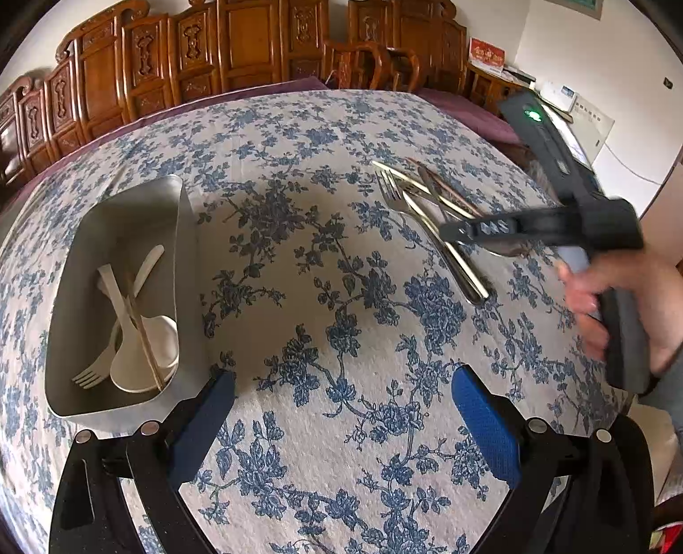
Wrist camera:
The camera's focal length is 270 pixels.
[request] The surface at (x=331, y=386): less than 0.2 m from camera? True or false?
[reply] True.
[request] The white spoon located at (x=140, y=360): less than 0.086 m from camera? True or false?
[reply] False.
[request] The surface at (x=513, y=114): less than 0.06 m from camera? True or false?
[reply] False.
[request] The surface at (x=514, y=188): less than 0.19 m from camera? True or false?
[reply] False.
